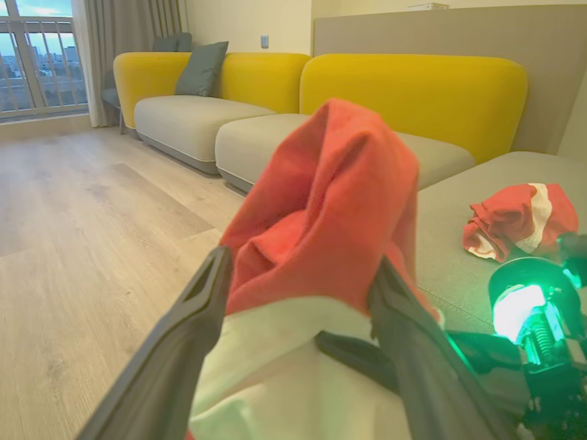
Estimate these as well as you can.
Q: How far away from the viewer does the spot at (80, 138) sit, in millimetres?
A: 2951 mm
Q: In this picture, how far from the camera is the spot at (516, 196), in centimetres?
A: 48.3 cm
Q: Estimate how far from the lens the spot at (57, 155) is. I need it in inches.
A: 97.5 in
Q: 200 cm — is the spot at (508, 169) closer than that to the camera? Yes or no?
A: yes
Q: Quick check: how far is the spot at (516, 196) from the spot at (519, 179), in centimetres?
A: 52.0 cm
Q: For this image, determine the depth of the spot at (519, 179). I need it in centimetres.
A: 89.8 cm
